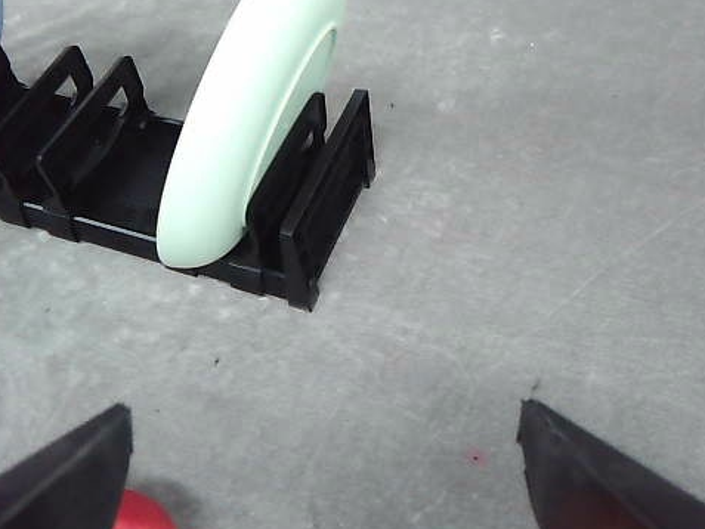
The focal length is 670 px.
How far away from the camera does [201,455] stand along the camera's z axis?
0.37 m

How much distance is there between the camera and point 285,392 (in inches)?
15.21

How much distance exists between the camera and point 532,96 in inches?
19.93

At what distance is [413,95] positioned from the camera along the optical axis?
51.9cm

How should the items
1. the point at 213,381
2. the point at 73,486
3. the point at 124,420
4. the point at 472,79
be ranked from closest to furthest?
the point at 73,486 → the point at 124,420 → the point at 213,381 → the point at 472,79

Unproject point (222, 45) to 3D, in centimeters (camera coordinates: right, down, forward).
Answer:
(-5.5, -9.3, 28.2)

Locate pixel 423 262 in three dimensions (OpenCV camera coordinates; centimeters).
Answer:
(4.5, -0.1, 43.0)

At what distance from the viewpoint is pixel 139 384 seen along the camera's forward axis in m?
0.40

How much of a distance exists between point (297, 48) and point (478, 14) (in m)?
0.31

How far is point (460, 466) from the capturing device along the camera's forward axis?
1.164 feet

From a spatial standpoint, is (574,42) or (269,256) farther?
(574,42)

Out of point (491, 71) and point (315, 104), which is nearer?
point (315, 104)

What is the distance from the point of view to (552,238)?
432 millimetres

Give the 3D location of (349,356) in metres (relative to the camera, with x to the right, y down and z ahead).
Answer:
(-0.002, 0.055, 0.396)

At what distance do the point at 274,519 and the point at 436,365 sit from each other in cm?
12.3

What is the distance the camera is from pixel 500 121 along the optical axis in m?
0.49

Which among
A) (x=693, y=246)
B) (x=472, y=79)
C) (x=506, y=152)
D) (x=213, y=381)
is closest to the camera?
(x=213, y=381)

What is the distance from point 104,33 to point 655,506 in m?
0.63

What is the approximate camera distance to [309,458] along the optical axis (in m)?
0.36

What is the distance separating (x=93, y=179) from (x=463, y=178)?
260 millimetres

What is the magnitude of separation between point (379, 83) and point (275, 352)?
24.4 cm

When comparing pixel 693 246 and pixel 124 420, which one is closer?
pixel 124 420

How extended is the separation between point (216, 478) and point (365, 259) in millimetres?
163
